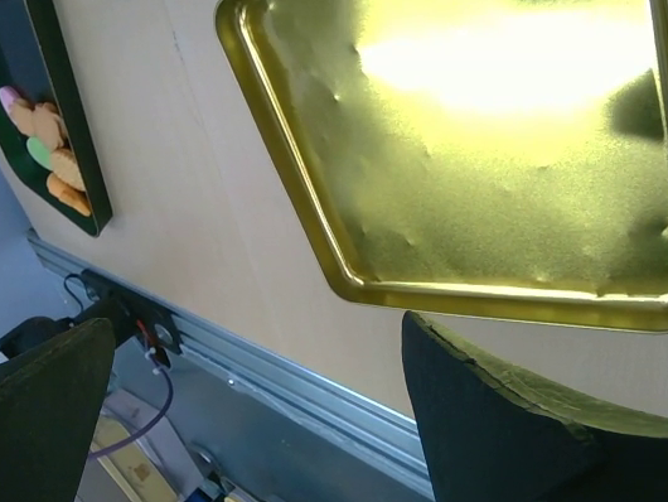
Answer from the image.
Input: How far do I need to slide sideways to line up with the orange cookie near x=48, y=124? Answer in centimeters.
Output: 19.2 to the left
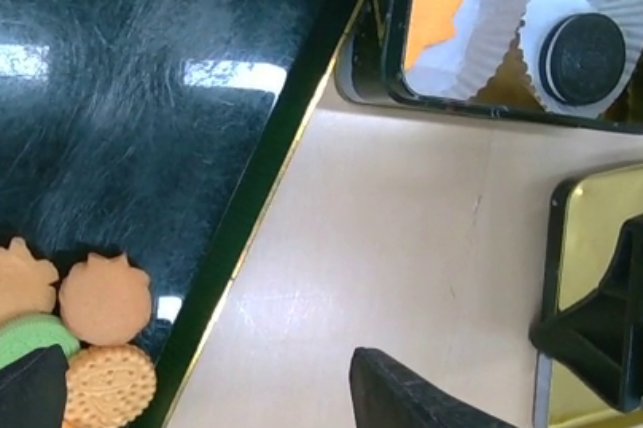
Input: How far do I need to slide sideways to line up with the orange cookie near x=105, y=298? Answer in centimeters.
Output: 4.9 to the left
